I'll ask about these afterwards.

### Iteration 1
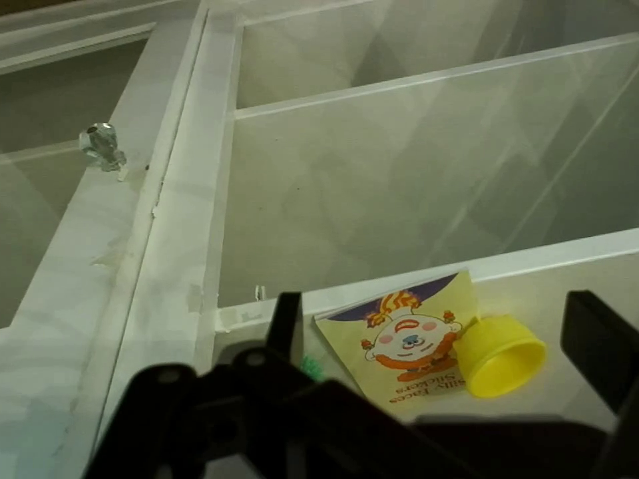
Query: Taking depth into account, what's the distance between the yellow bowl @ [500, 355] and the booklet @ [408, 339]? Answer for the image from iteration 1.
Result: 6.3cm

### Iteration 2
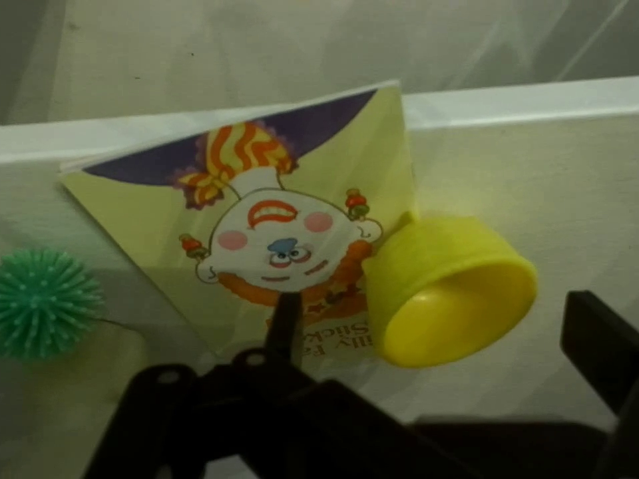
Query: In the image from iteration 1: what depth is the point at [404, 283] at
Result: 30.9cm
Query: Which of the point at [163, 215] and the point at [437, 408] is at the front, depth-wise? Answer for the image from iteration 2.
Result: The point at [163, 215]
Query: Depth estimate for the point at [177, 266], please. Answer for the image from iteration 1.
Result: 33.2cm
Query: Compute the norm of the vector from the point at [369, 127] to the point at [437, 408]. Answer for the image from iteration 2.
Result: 22.1cm
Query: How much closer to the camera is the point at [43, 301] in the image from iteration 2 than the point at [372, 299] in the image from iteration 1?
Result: 14.6cm
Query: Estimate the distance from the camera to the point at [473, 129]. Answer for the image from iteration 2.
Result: 15.1cm
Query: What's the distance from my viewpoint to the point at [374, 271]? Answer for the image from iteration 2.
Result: 17.1cm
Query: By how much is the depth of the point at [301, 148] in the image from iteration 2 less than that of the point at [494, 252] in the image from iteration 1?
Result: 55.3cm
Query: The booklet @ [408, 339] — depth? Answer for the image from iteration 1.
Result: 34.1cm
